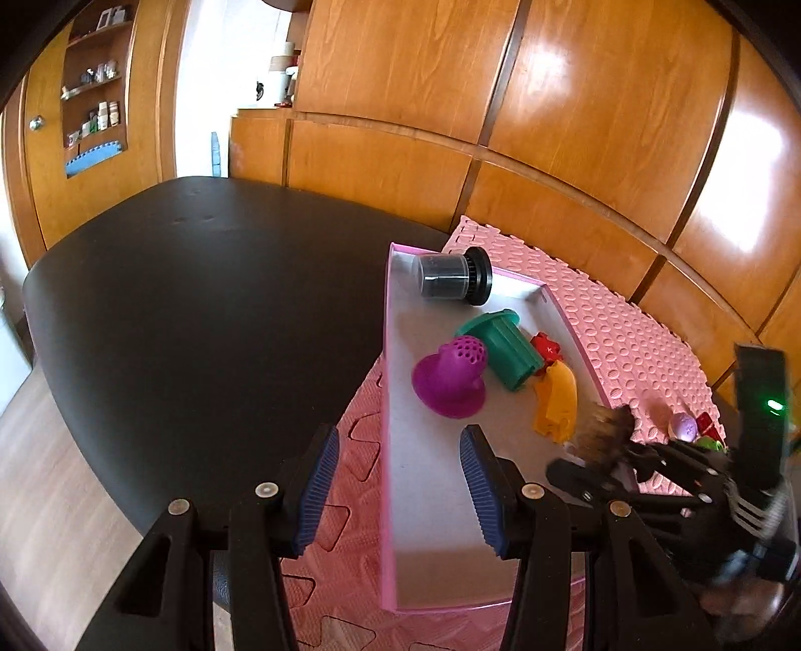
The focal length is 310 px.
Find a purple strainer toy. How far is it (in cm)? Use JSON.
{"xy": [446, 378], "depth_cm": 20.1}
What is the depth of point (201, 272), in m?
0.307
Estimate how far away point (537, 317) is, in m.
0.318
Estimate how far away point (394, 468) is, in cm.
17.0
